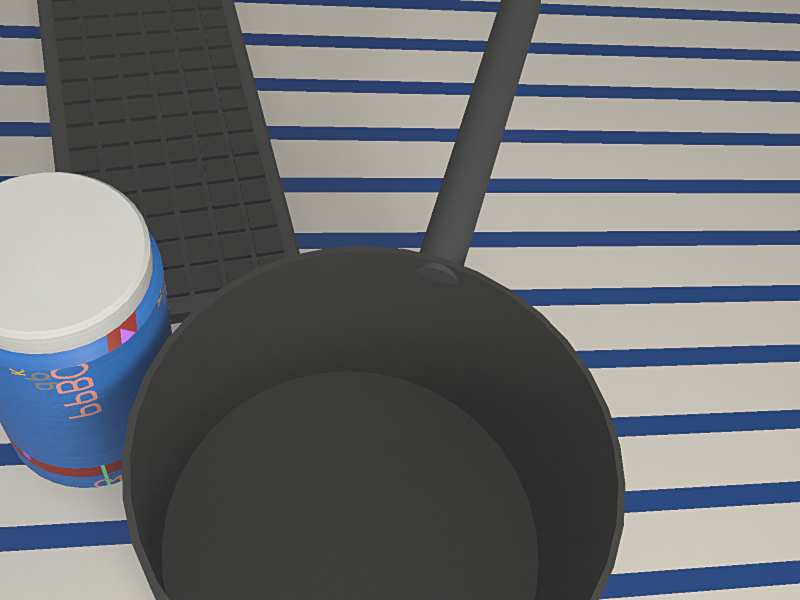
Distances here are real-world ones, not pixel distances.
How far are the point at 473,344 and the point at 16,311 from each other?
0.21 metres

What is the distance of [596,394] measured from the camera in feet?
1.28

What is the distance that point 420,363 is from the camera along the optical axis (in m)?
0.49

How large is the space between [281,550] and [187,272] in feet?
0.54

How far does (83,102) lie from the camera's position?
56.9cm

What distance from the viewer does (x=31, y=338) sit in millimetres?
333

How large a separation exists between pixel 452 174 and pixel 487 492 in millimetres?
168

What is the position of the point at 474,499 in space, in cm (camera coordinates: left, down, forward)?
(-3.9, 10.4, 47.6)

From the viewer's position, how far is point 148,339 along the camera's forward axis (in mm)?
376

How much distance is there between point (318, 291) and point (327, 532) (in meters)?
0.12

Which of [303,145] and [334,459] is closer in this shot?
[334,459]

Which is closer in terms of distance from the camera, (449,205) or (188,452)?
(449,205)

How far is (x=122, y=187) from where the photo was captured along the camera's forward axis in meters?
0.54

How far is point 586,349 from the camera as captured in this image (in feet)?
1.77

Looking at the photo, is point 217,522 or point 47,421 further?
point 217,522

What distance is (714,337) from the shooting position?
0.56 metres

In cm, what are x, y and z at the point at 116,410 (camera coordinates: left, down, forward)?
(12.2, 4.8, 39.3)
